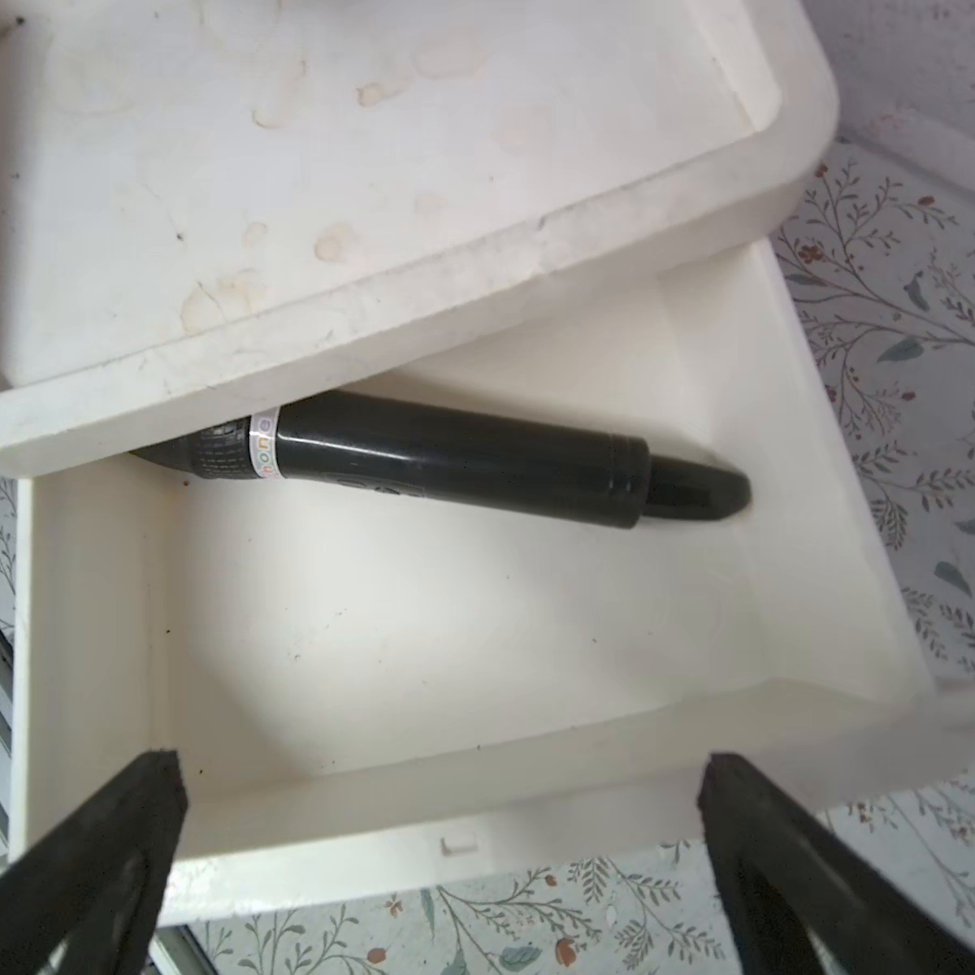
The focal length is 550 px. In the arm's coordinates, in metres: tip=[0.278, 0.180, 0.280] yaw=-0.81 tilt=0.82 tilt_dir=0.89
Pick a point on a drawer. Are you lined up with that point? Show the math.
Drawer: at (513, 795)
Going straight down, the gripper lands at: (483, 737)
Offset right in the picture ≈ 0.010 m
Offset up in the picture ≈ -0.010 m
Picture right, in the arm's axes = (cos(yaw), sin(yaw)) = (cos(-0.81), sin(-0.81)) = (0.689, -0.724)
Picture up, in the arm's axes = (-sin(yaw), cos(yaw)) = (0.724, 0.689)
Move = offset right * picture right + offset up * picture up = 0.010 * (0.689, -0.724) + (-0.010) * (0.724, 0.689) = (0.000, -0.014) m
New position = tip + move = (0.278, 0.180) + (0.000, -0.014) = (0.278, 0.166) m
Distance to move = sqrt(0.000^2 + (-0.014)^2) = 0.014 m
Lined up (within 0.02 m)? 0.014 < 0.02, so yes
